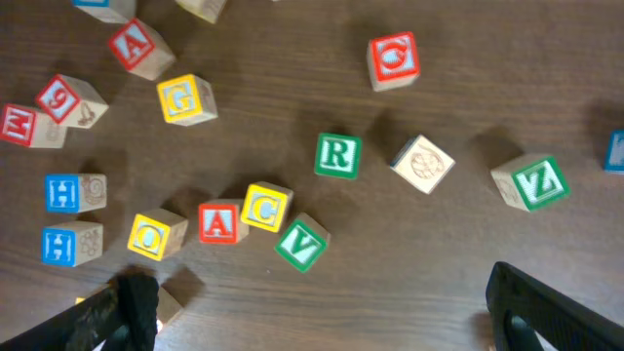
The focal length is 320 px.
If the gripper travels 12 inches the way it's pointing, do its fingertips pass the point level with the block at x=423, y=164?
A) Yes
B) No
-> A
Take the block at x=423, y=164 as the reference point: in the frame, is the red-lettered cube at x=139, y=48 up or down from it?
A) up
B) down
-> A
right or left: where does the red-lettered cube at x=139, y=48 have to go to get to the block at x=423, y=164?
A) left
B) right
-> B
